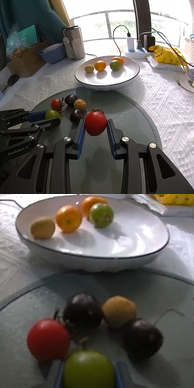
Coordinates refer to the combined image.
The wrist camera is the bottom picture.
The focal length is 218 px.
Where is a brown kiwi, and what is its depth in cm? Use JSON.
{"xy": [119, 310], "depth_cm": 15.5}
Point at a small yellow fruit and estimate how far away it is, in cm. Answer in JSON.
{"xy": [42, 227], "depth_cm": 22.3}
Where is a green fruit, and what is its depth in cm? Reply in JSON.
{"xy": [102, 214], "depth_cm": 24.8}
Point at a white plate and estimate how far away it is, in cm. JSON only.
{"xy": [134, 244], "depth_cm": 24.6}
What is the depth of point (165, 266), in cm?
23.7
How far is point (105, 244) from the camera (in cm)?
24.0
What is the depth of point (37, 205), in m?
0.258
